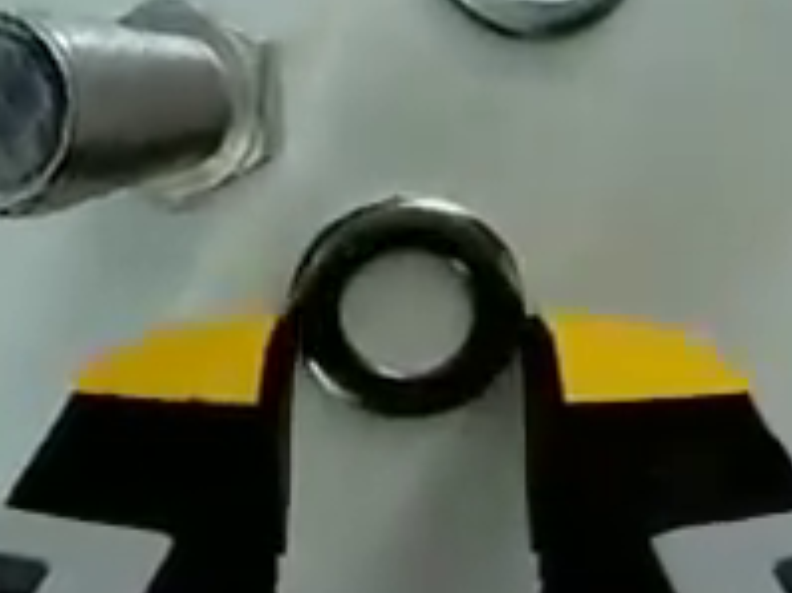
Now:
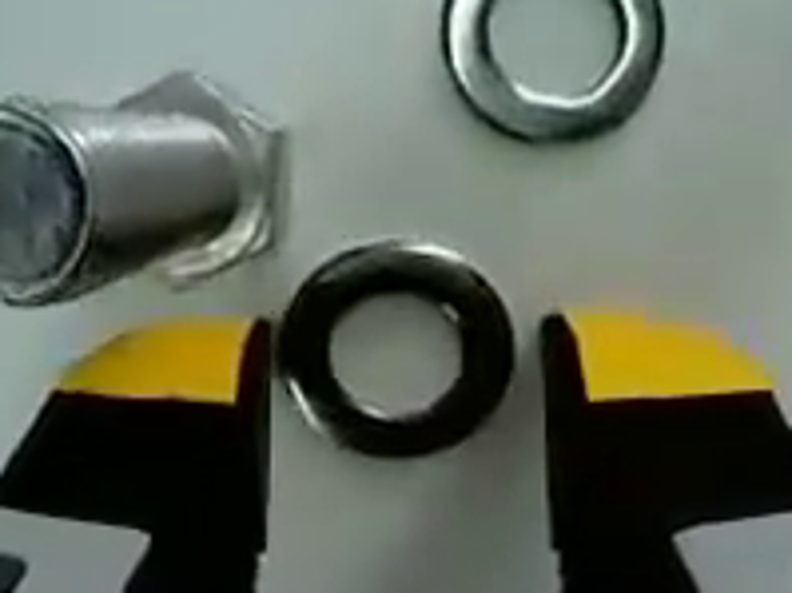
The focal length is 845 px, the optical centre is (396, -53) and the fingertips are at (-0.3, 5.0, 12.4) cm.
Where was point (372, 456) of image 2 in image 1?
[386, 417]
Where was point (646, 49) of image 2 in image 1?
out of view
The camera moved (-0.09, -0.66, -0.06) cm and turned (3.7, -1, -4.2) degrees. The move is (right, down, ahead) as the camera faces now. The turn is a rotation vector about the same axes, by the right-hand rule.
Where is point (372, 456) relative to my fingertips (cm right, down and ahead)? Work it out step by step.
Same point in image 1: (386, 417)
Lens distortion: too large to triangulate
Estimated depth: about 11.7 cm
Right of the camera: about -0.4 cm
Down from the camera: about 8.1 cm
Offset = (right, down, depth) - fingertips = (-0.4, 8.1, 11.7) - (-0.3, 5.0, 12.4) = (-0.1, 3.1, -0.7) cm
Would the fingertips close on that exact spot? no
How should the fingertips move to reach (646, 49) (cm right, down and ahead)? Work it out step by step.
Same point in image 1: out of view, so can't triangulate
Estimated depth: about 13.1 cm
Right of the camera = (x - centre x) * depth / focal length = (646 - 396) * 13.1 / 845 = 3.9 cm
Down from the camera = (y - centre y) * depth / focal length = (49 - (-53)) * 13.1 / 845 = 1.6 cm
Offset = (right, down, depth) - fingertips = (3.9, 1.6, 13.1) - (-0.3, 5.0, 12.4) = (4.2, -3.4, 0.7) cm
Would the fingertips close on that exact spot? no
